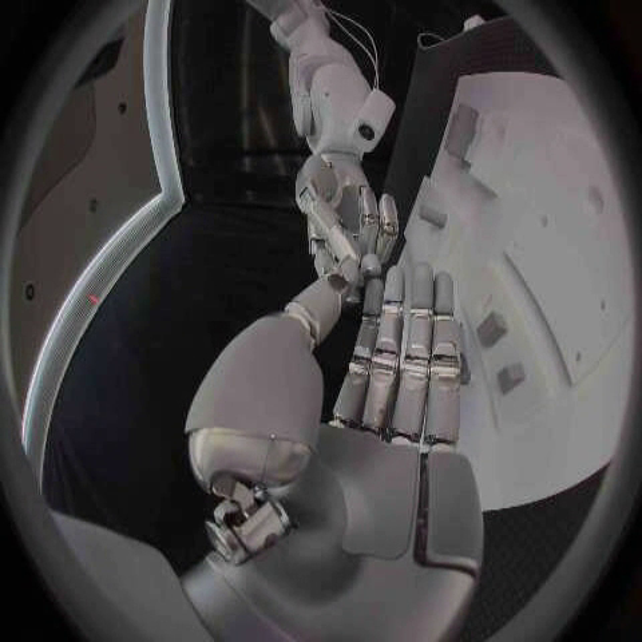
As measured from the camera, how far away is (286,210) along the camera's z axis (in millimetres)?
1390

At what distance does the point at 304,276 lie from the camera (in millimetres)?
1061

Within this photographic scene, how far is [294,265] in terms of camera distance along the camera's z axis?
1.095m

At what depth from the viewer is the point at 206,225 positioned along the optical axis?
47.59 inches

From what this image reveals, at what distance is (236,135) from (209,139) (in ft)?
0.800

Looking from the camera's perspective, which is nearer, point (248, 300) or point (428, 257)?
point (428, 257)

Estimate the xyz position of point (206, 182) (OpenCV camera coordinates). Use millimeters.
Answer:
(-1000, -963, 1210)

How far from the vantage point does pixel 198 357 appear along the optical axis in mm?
685

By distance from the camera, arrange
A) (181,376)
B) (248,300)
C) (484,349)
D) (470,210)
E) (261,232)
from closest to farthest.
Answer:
(484,349)
(470,210)
(181,376)
(248,300)
(261,232)

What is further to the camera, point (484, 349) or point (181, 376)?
point (181, 376)

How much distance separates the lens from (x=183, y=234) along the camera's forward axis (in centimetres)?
113.7

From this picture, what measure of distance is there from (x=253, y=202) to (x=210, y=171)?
44.7 cm

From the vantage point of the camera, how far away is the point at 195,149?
1.009 meters

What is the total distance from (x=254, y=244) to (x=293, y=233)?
0.286 metres

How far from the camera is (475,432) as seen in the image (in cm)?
12.1

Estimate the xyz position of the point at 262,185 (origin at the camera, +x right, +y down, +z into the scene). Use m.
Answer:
(-0.474, -0.866, 1.247)

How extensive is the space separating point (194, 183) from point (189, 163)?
0.518 ft

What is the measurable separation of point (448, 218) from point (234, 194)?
63.42 inches

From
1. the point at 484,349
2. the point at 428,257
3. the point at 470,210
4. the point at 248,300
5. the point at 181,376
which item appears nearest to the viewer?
the point at 484,349

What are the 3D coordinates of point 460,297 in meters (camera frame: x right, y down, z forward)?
(0.157, -0.022, 0.173)

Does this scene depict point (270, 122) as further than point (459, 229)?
Yes

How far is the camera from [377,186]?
1.075 meters

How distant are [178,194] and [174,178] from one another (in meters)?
0.131
